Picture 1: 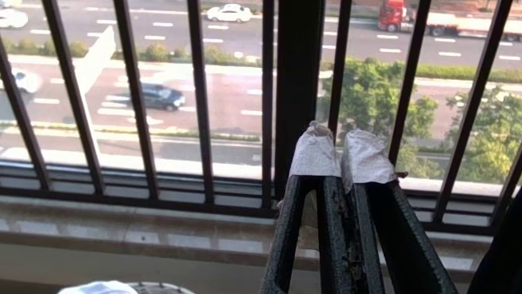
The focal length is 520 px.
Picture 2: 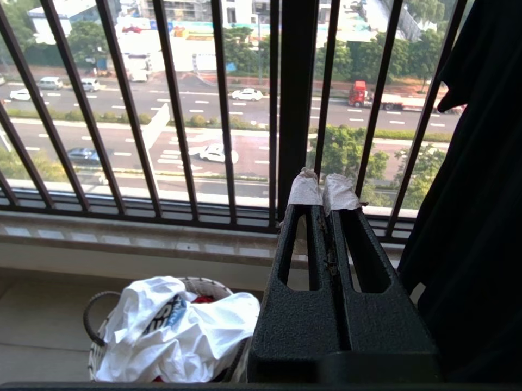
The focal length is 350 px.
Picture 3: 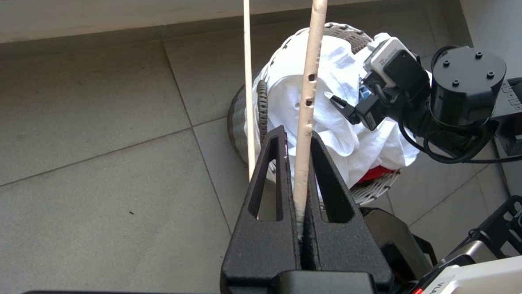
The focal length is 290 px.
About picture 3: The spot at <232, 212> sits 0.770 m from the camera.
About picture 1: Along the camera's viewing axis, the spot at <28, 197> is 1.215 m out.
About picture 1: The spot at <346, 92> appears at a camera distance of 0.979 m.
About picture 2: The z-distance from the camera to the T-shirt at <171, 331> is 0.827 m.
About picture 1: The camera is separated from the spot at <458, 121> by 0.980 m.
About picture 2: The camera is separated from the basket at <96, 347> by 0.878 m.
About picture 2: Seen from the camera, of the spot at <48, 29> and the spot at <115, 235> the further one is the spot at <115, 235>.
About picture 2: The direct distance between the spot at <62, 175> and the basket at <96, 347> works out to 0.588 m.
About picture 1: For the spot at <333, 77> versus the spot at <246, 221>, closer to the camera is the spot at <333, 77>.
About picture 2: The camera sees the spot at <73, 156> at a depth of 1.129 m.
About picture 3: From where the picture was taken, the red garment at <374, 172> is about 0.555 m away.
